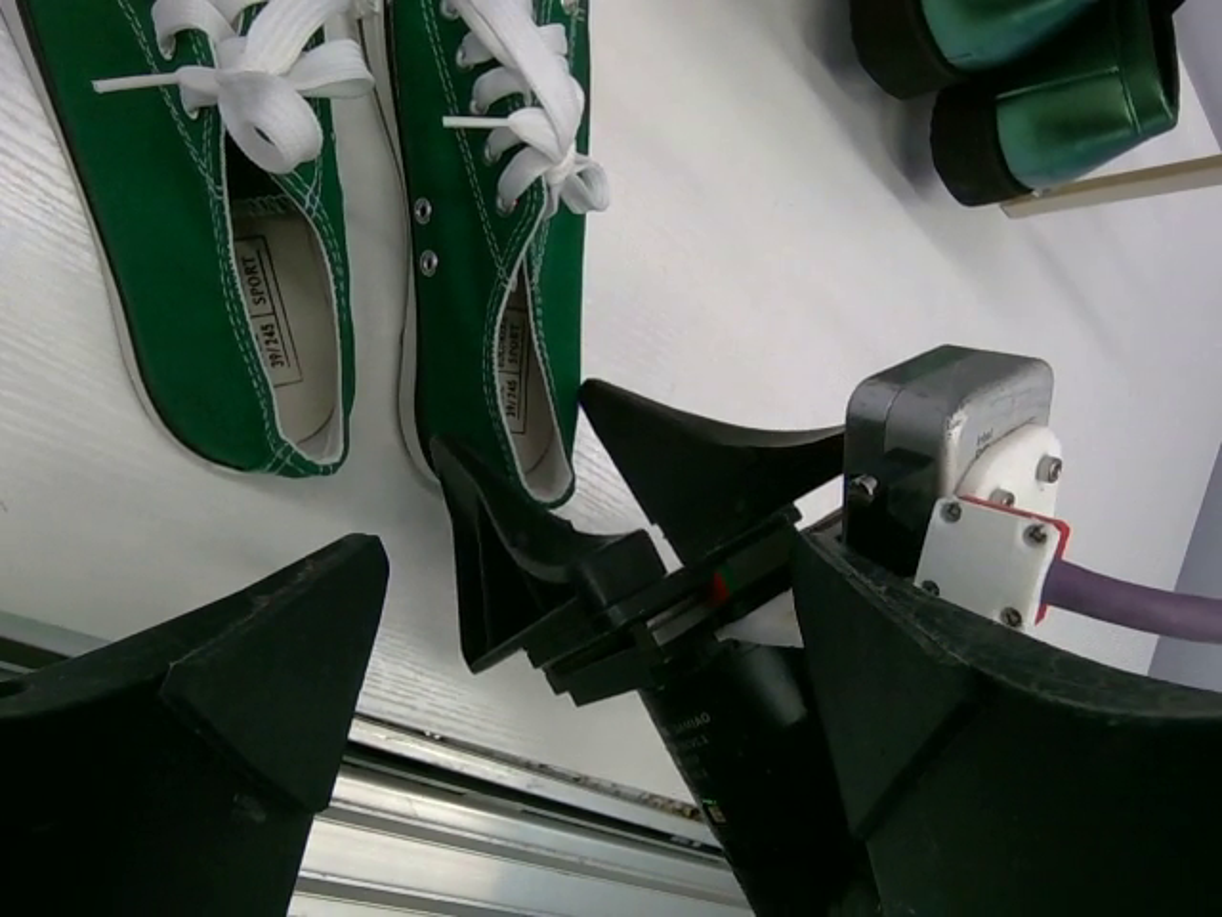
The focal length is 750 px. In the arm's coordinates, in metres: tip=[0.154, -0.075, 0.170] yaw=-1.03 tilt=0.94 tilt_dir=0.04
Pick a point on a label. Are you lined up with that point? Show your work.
Label: pixel (256, 272)
Spot straight below the gripper: (364, 474)
Error right in the image: about -0.037 m
Error up in the image: about 0.072 m
Image right, in the arm's axes = (cos(yaw), sin(yaw)) = (cos(-1.03), sin(-1.03)) = (0.515, -0.857)
Image up, in the arm's axes = (-sin(yaw), cos(yaw)) = (0.857, 0.515)
Move = error right * image right + error up * image up = -0.037 * (0.515, -0.857) + 0.072 * (0.857, 0.515) = (0.043, 0.069) m
Target = tip + move = (0.154, -0.075) + (0.043, 0.069) = (0.197, -0.006) m
Distance to move = sqrt(0.043^2 + 0.069^2) = 0.081 m
Lined up (within 0.02 m)? 0.081 >= 0.02, so no
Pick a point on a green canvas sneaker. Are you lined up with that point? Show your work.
Green canvas sneaker: pixel (201, 151)
Spot straight below the gripper: (364, 474)
Error right in the image: about -0.055 m
Error up in the image: about 0.096 m
Image right, in the arm's axes = (cos(yaw), sin(yaw)) = (cos(-1.03), sin(-1.03)) = (0.515, -0.857)
Image up, in the arm's axes = (-sin(yaw), cos(yaw)) = (0.857, 0.515)
Move = error right * image right + error up * image up = -0.055 * (0.515, -0.857) + 0.096 * (0.857, 0.515) = (0.054, 0.097) m
Target = tip + move = (0.154, -0.075) + (0.054, 0.097) = (0.208, 0.022) m
Distance to move = sqrt(0.054^2 + 0.097^2) = 0.111 m
Lined up (within 0.02 m)? 0.111 >= 0.02, so no
